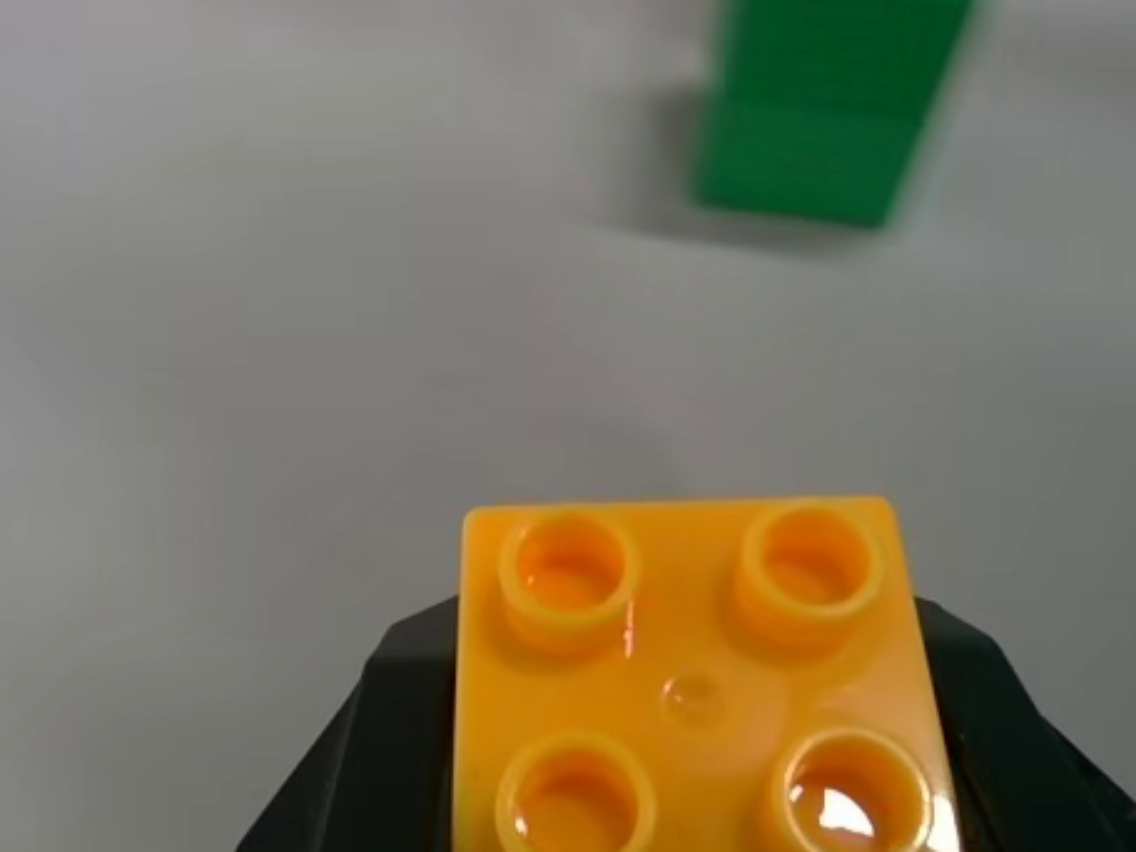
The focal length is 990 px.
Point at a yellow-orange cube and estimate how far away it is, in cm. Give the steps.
Location: (696, 743)
Edges: (456, 759), (944, 750)
Apparent size = sqrt((944 - 456)^2 + (759 - 750)^2) = 488 px
True size: about 3.4 cm
Distance = focal length * true size / apparent size = 990 * 3.4 / 488 = 6.9 cm
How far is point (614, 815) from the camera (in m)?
0.065
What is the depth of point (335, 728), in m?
0.076
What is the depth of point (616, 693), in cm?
6.9
